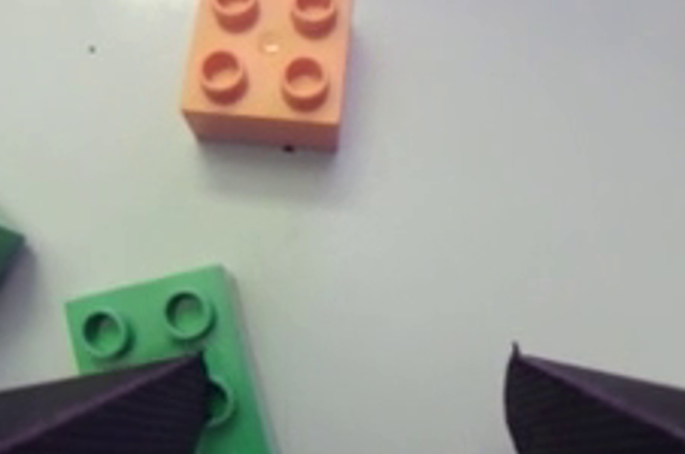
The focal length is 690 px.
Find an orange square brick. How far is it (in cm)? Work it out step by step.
Pixel: (265, 89)
Edge pixels: (188, 53), (342, 66)
Size in the image = √((342 − 188)² + (66 − 53)²) = 155 px
Physical size ≈ 3.0 cm
Depth = focal length × physical size ÷ size in the image = 690 × 3.0 ÷ 155 = 13.4 cm
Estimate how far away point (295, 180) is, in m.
0.146
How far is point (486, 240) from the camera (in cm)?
14.5
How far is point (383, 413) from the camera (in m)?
0.136
